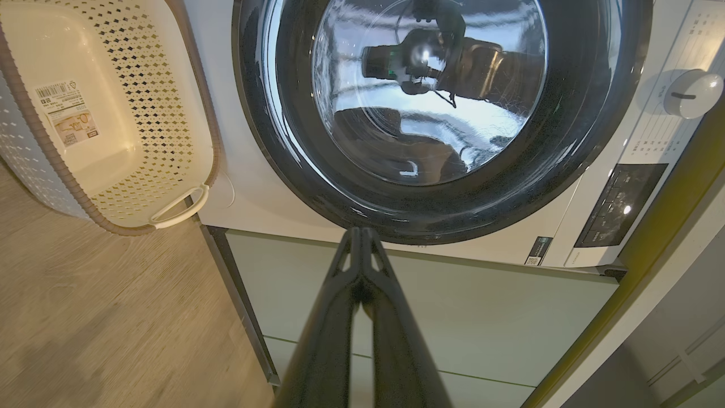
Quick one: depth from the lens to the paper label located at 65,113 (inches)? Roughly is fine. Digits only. 14
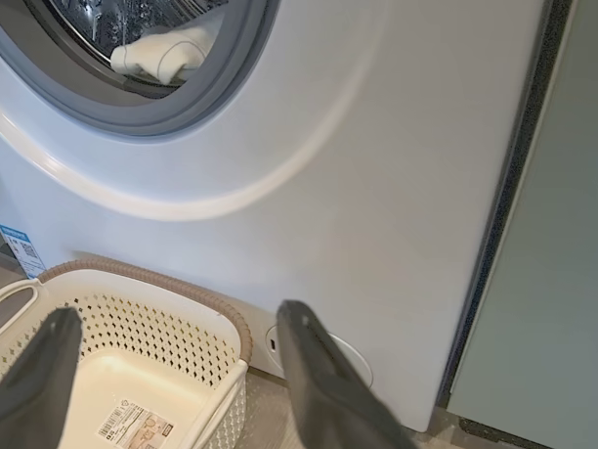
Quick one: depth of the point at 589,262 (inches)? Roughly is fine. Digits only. 12
